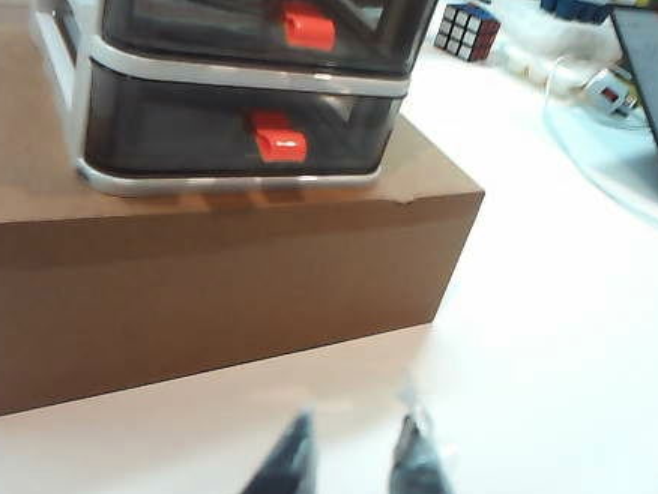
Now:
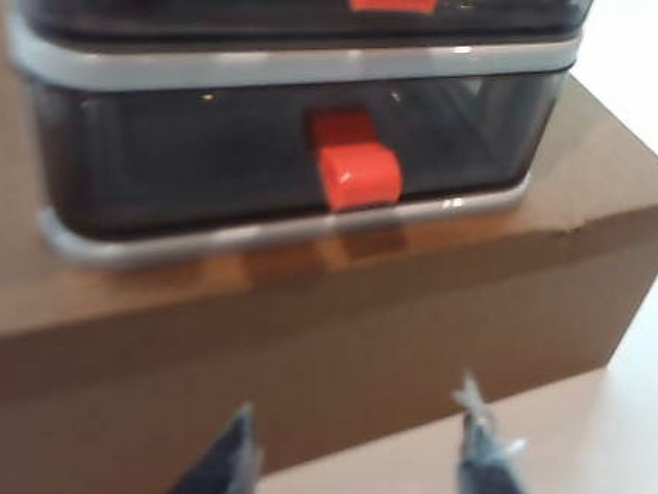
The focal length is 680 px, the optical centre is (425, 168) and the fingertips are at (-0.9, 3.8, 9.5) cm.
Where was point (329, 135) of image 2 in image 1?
[263, 124]
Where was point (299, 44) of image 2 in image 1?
[254, 65]
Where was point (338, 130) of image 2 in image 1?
[268, 121]
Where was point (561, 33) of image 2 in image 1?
[399, 76]
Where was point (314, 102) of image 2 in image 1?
[253, 107]
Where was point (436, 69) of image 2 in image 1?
[330, 88]
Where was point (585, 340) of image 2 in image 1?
[417, 291]
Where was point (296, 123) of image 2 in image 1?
[242, 118]
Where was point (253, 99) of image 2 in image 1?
[220, 98]
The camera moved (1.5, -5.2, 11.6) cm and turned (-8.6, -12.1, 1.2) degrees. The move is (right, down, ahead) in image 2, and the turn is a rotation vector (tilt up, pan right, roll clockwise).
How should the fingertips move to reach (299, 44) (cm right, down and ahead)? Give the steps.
Same point in image 1: (254, 65)
Lens distortion: small
Corrected for the turn = (254, 65) rotated by (8.6, 12.1, -1.2) degrees = (395, -36)
Disparity in x = 395 − 299 = 96 px
Pixels from centre = 395 − 425 = -30 px
Depth = (focal length × move right − pixels from centre × move ahead) ÷ disparity = (680 × 1.5 − (-30) × 11.6) ÷ 96 = (1020 − (-348)) ÷ 96 = 1368 ÷ 96 = 14.2 cm
Right of the camera = (x − centre x) × depth ÷ focal length = (299 − 425) × 14.2 ÷ 680 = -2.6 cm
Down from the camera = (y − centre y) × depth ÷ focal length = (44 − 168) × 14.2 ÷ 680 = -2.6 cm
From the fingertips = (right, down, depth) − fingertips = (-2.6, -2.6, 14.2) − (-0.9, 3.8, 9.5) = (-1.7, -6.4, 4.7) cm
Between the fingers? no
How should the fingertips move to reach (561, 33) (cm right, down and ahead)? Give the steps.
Same point in image 1: (399, 76)
Lens distortion: small
Corrected for the turn = (399, 76) rotated by (8.6, 12.1, -1.2) degrees = (542, -34)
Disparity in y = -34 − 33 = -67 px
Pixels from centre = -34 − 168 = -202 px
Depth = (focal length × move down − pixels from centre × move ahead) ÷ disparity = (680 × (-5.2) − (-202) × 11.6) ÷ (-67) = (-3536 − (-2343.2)) ÷ (-67) = -1192.8 ÷ (-67) = 17.8 cm
Right of the camera = (x − centre x) × depth ÷ focal length = (561 − 425) × 17.8 ÷ 680 = 3.6 cm
Down from the camera = (y − centre y) × depth ÷ focal length = (33 − 168) × 17.8 ÷ 680 = -3.5 cm
From the fingertips = (right, down, depth) − fingertips = (3.6, -3.5, 17.8) − (-0.9, 3.8, 9.5) = (4.5, -7.3, 8.3) cm
Between the fingers? no
